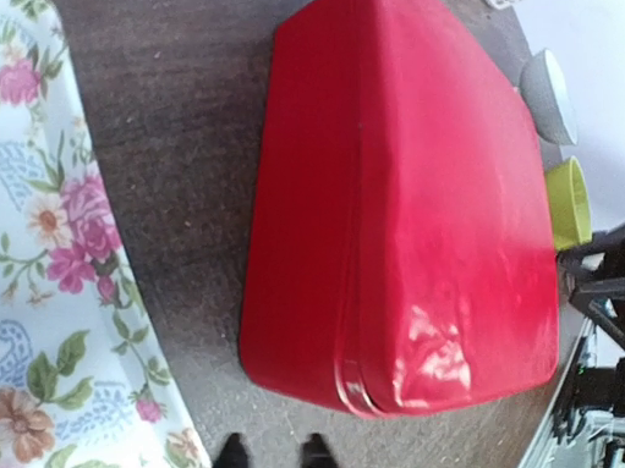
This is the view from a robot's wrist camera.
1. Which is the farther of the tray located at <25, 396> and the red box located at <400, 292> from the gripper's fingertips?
the tray
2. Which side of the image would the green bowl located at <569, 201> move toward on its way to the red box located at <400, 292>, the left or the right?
left
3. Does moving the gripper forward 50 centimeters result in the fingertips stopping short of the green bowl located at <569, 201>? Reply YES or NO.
NO
